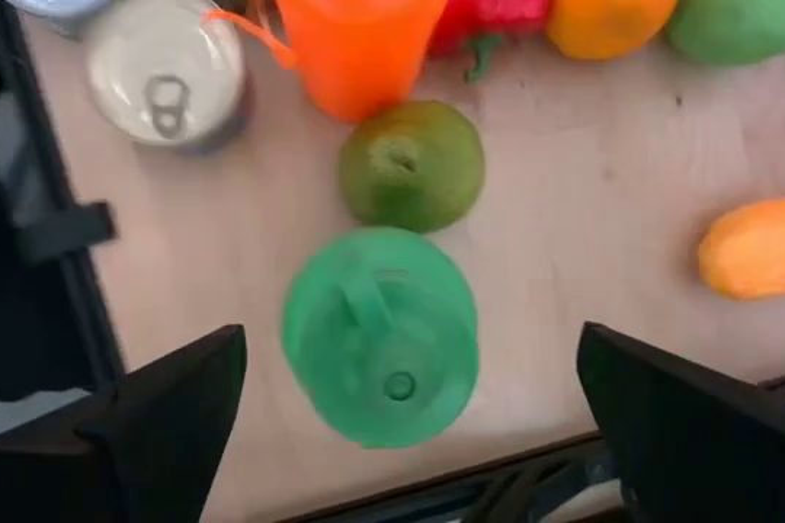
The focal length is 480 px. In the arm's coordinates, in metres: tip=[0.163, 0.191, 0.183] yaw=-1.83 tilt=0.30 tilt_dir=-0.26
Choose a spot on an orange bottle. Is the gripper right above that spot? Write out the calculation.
Orange bottle: at (359, 38)
Going straight down, the gripper lands at: (411, 345)
Gap right in the image ≈ -0.013 m
Gap up in the image ≈ 0.100 m
Image right, in the arm's axes = (cos(yaw), sin(yaw)) = (cos(-1.83), sin(-1.83)) = (-0.256, -0.967)
Image up, in the arm's axes = (-sin(yaw), cos(yaw)) = (0.967, -0.256)
Move = gap right × image right + gap up × image up = -0.013 × (-0.256, -0.967) + 0.100 × (0.967, -0.256) = (0.100, -0.013) m
New position = tip + move = (0.163, 0.191) + (0.100, -0.013) = (0.263, 0.178) m
Distance to move = √(0.100² + (-0.013)²) = 0.101 m
Lined up (within 0.02 m)? 0.101 ≥ 0.02, so no
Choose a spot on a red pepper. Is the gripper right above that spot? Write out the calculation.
Red pepper: at (476, 22)
Going straight down, the gripper lands at: (411, 345)
Gap right in the image ≈ 0.044 m
Gap up in the image ≈ 0.132 m
Image right, in the arm's axes = (cos(yaw), sin(yaw)) = (cos(-1.83), sin(-1.83)) = (-0.256, -0.967)
Image up, in the arm's axes = (-sin(yaw), cos(yaw)) = (0.967, -0.256)
Move = gap right × image right + gap up × image up = 0.044 × (-0.256, -0.967) + 0.132 × (0.967, -0.256) = (0.116, -0.076) m
New position = tip + move = (0.163, 0.191) + (0.116, -0.076) = (0.279, 0.115) m
Distance to move = √(0.116² + (-0.076)²) = 0.139 m
Lined up (within 0.02 m)? 0.139 ≥ 0.02, so no
